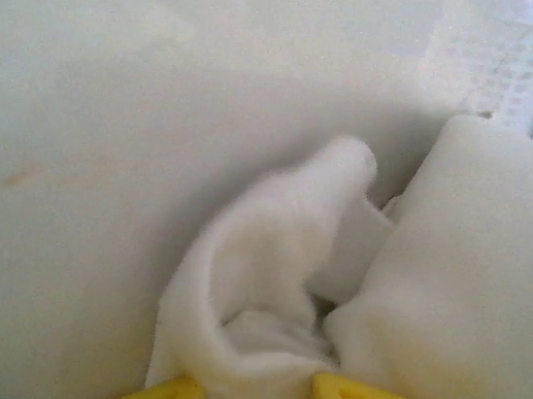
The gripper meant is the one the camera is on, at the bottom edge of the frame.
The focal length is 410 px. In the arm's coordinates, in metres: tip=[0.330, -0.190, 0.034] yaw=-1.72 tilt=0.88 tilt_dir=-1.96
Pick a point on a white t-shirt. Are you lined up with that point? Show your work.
White t-shirt: at (262, 296)
Spot straight below the gripper: (257, 394)
Error right in the picture ≈ 0.009 m
Error up in the picture ≈ 0.023 m
Picture right, in the arm's axes = (cos(yaw), sin(yaw)) = (cos(-1.72), sin(-1.72)) = (-0.149, -0.989)
Picture up, in the arm's axes = (-sin(yaw), cos(yaw)) = (0.989, -0.149)
Move = error right × picture right + error up × picture up = 0.009 × (-0.149, -0.989) + 0.023 × (0.989, -0.149) = (0.021, -0.012) m
New position = tip + move = (0.330, -0.190) + (0.021, -0.012) = (0.351, -0.202) m
Length of the move = √(0.021² + (-0.012)²) = 0.024 m
Lined up (within 0.02 m)? 0.024 ≥ 0.02, so no
